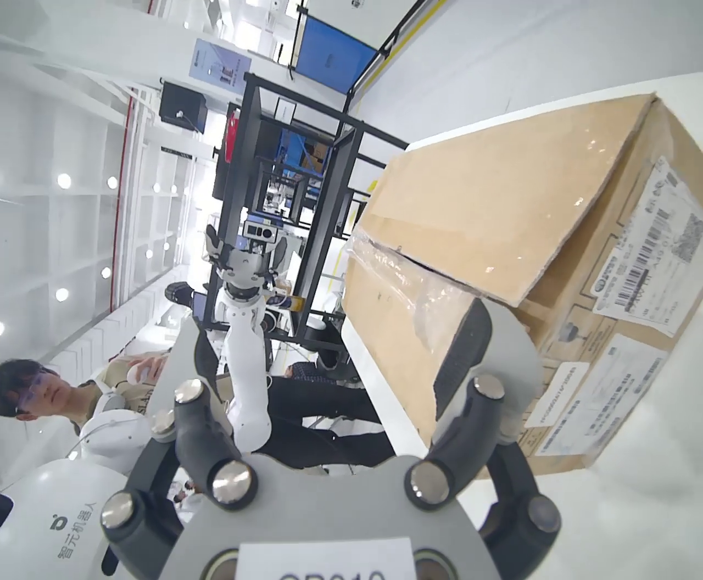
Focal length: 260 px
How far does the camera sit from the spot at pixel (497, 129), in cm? 19.2 centimetres
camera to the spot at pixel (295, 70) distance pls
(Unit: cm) 310.4 centimetres
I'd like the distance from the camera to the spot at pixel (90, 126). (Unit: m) 3.395 metres
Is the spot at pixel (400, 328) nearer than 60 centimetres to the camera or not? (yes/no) yes
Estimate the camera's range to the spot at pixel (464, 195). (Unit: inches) 8.1 inches
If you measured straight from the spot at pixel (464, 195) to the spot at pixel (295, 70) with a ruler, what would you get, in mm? 4002 millimetres
